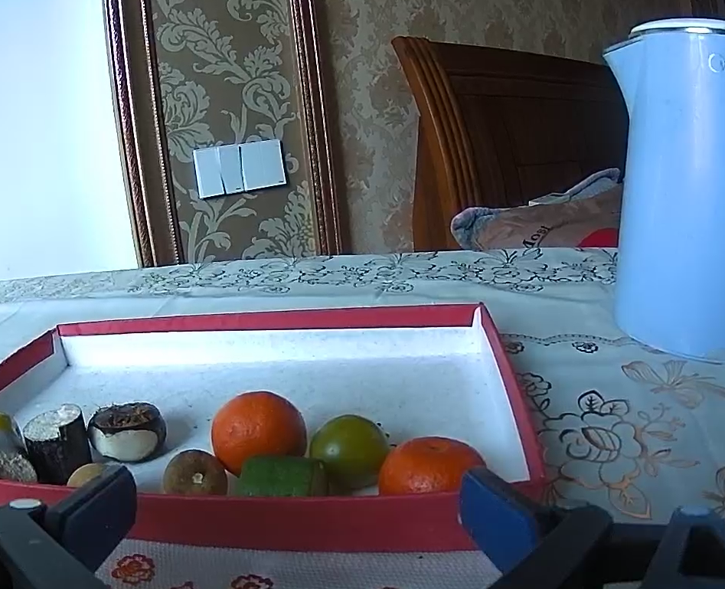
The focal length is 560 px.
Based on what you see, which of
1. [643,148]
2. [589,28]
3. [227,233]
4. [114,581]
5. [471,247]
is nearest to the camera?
[114,581]

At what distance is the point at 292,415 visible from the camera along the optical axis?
246 millimetres

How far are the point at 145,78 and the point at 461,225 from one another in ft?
2.268

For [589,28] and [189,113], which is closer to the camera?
[189,113]

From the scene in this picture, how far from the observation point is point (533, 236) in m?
1.071

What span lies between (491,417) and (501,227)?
87.8 cm

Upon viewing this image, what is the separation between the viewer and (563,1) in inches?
62.78

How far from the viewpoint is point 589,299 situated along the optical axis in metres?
0.472

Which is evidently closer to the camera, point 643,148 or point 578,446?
point 578,446

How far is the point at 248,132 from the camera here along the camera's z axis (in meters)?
1.026

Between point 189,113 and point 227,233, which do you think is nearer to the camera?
point 189,113

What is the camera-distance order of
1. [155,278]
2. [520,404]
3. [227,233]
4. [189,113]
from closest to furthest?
[520,404], [155,278], [189,113], [227,233]

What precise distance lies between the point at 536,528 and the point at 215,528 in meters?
0.150

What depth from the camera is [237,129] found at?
1012 mm

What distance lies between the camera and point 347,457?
9.23 inches

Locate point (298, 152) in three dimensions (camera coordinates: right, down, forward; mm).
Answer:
(-122, -281, 1093)

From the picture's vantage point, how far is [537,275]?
0.550m

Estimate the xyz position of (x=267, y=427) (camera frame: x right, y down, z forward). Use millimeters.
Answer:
(-40, 57, 238)

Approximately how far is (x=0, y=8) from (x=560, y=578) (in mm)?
1094

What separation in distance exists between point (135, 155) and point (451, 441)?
33.51 inches

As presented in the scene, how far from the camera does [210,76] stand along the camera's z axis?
961 millimetres

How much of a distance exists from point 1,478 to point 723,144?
0.464 m

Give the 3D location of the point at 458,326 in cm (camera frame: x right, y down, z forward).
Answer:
(6.3, 2.0, 36.9)
